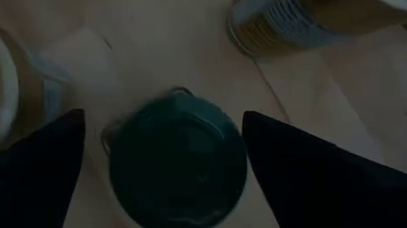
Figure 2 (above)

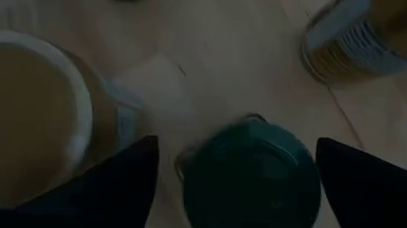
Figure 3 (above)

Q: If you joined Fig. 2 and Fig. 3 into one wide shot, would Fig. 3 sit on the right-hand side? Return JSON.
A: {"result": "no"}
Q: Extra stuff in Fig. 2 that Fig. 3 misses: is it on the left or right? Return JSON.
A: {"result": "right"}
